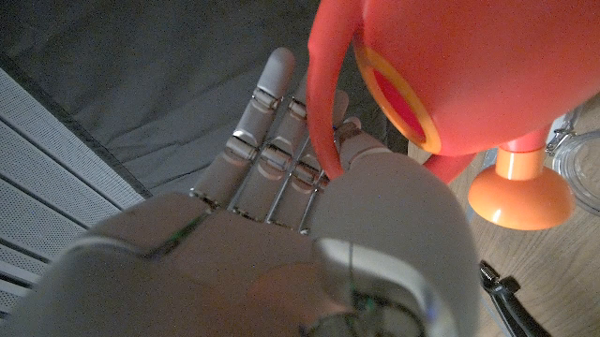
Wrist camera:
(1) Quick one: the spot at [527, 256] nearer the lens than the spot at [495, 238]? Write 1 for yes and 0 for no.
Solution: 1
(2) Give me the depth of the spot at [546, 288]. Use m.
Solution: ~0.34 m
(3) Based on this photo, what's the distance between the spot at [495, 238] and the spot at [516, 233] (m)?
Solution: ~0.05 m
